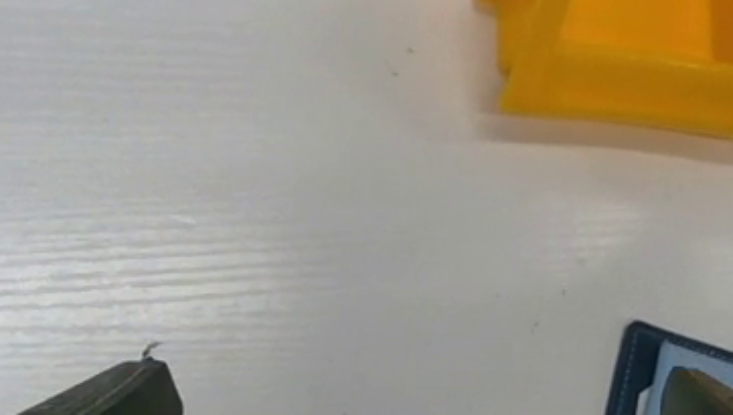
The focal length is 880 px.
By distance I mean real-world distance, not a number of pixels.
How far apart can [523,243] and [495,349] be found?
0.042 meters

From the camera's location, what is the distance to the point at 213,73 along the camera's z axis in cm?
31.2

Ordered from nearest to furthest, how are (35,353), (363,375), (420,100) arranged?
(35,353) < (363,375) < (420,100)

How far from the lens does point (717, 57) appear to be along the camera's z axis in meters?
0.366

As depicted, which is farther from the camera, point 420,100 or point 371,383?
point 420,100

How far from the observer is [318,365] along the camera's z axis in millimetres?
298

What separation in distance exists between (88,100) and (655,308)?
0.220 metres

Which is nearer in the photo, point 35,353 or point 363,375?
point 35,353

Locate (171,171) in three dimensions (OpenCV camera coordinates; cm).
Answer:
(-6.4, -1.1, 30.1)

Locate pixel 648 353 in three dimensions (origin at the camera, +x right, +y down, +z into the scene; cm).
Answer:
(11.0, 5.6, 32.8)

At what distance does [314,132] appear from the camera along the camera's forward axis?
31.7 centimetres

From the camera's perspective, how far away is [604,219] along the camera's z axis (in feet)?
1.113

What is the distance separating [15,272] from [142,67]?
3.12 inches

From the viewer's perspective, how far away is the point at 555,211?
0.334 meters

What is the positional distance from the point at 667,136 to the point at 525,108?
7.4cm

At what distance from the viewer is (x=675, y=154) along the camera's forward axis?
0.355 meters

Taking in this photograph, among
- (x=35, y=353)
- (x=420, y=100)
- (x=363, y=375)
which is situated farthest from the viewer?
(x=420, y=100)

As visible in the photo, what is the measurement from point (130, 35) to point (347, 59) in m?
0.074

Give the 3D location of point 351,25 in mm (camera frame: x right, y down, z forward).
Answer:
(-5, -66, 330)

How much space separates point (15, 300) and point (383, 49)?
0.153m

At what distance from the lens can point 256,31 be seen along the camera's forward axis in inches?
12.60

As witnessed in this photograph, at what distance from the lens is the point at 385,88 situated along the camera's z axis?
12.91 inches

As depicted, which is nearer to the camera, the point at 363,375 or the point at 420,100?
the point at 363,375
